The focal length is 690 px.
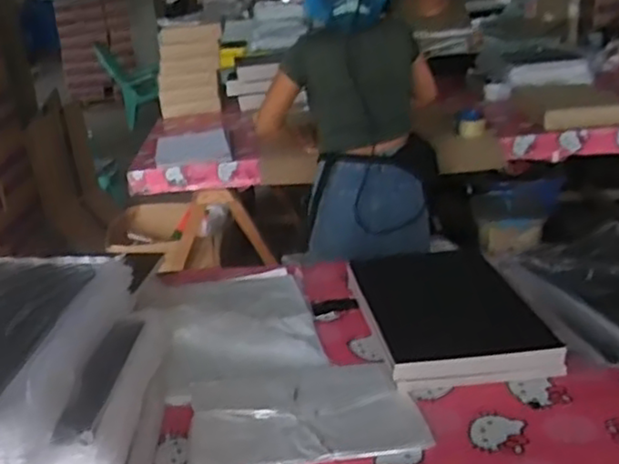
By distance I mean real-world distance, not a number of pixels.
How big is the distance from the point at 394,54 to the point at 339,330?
967 millimetres

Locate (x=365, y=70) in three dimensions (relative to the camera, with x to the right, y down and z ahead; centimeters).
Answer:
(14.7, -44.0, 196.6)

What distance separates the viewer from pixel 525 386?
1.103m

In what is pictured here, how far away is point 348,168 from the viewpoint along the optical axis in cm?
208.3

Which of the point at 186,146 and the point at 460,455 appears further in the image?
the point at 186,146

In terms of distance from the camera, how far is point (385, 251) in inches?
84.14

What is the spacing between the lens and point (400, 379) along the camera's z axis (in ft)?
3.591

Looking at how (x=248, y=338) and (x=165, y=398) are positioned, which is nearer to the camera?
(x=165, y=398)

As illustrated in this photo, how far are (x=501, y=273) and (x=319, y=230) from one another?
889 millimetres

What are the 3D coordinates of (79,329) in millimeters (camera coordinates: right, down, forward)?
(-274, 117, 797)

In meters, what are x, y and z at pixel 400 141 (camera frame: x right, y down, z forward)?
(0.259, -0.261, 2.094)

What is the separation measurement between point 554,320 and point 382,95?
3.045 ft

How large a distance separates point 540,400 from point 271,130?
4.354 ft

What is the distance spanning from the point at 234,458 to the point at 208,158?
1610 mm

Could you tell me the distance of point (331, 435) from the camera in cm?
97.3

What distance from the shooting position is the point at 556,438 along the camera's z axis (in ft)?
3.201

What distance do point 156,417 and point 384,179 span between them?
125.6 cm

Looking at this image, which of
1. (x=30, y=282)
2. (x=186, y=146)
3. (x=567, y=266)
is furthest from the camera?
(x=186, y=146)

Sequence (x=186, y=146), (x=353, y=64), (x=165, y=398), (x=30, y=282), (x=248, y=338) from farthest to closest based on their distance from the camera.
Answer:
1. (x=186, y=146)
2. (x=353, y=64)
3. (x=248, y=338)
4. (x=165, y=398)
5. (x=30, y=282)

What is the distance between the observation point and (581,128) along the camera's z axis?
8.242ft

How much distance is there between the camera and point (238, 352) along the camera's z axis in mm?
1211

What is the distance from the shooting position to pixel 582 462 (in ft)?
3.092

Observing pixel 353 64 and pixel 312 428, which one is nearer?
pixel 312 428
